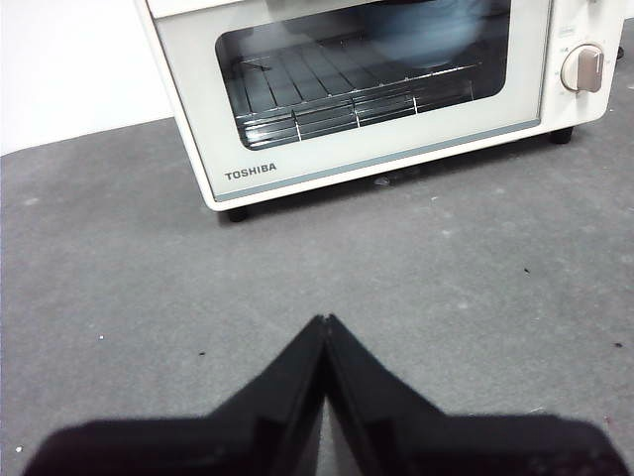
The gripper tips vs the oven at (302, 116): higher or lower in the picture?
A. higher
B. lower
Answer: B
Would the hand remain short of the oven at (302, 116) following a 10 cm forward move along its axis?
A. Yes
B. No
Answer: A
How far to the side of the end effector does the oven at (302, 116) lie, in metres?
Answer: 0.018 m to the left
